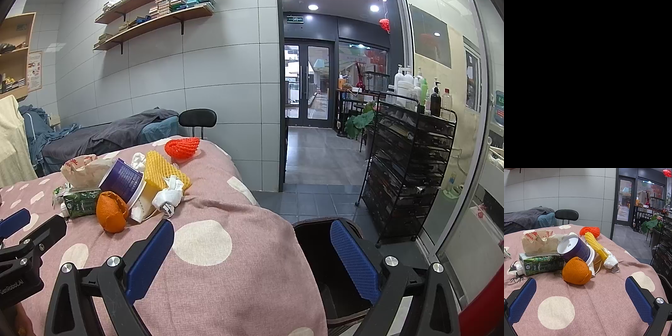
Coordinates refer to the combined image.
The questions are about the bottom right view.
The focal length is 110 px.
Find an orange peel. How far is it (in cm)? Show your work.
Location: (577, 273)
Endpoints: (566, 263), (586, 283)
Apparent size = √((586 - 566)² + (283 - 263)²) = 28 px
True size ≈ 5.8 cm
Depth = focal length × true size / apparent size = 110 × 5.8 / 28 = 22.8 cm
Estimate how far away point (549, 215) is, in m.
1.137
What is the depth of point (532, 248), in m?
0.245
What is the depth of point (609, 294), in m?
0.193
